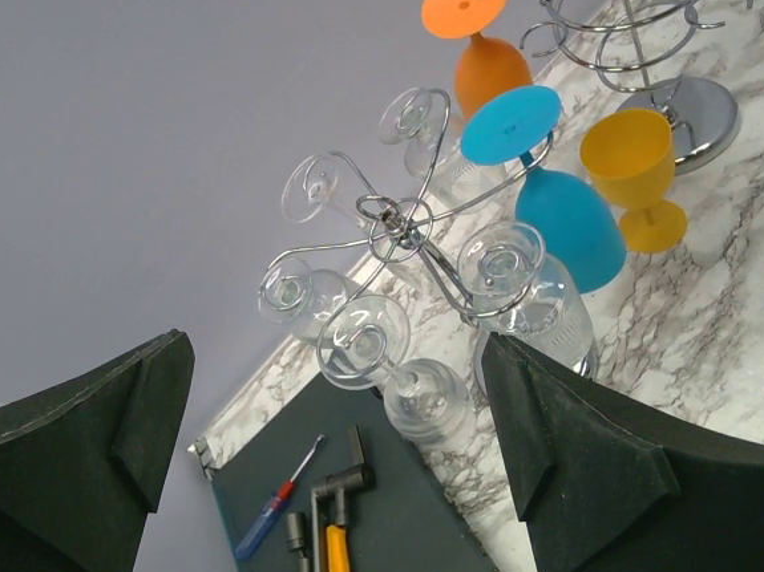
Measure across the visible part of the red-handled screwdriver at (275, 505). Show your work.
Physical size ≈ 19.4 cm
Opposite edges: (239, 559), (324, 435)
Size in pixels = √((324 − 239)² + (559 − 435)²) = 150 px
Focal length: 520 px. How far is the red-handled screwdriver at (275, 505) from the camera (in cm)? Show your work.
Distance from the camera = focal length × physical size ÷ size in pixels = 520 × 19.4 ÷ 150 = 67.3 cm
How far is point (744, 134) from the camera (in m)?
0.614
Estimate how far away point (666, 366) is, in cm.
55.0
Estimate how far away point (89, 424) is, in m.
0.094
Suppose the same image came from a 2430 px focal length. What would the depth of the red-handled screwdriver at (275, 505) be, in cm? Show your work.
Distance from the camera = focal length × physical size ÷ size in pixels = 2430 × 19.4 ÷ 150 = 314.3 cm
